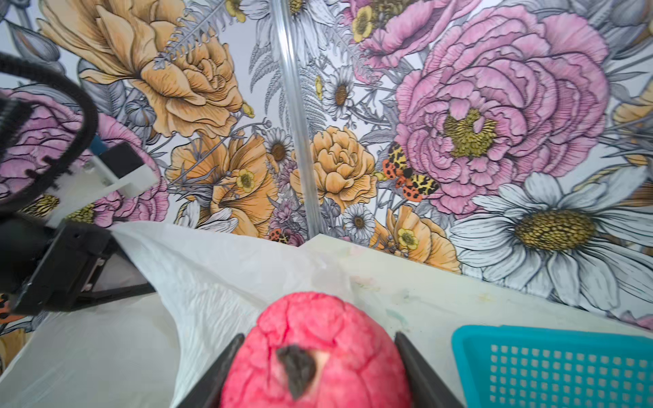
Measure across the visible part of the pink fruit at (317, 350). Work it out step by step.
True size ~ 5.2 cm
Edges: (238, 350), (397, 350)
Size in pixels = 397 - 238 = 159 px
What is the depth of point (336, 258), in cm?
68.5
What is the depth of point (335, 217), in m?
0.825
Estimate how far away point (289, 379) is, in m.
0.063
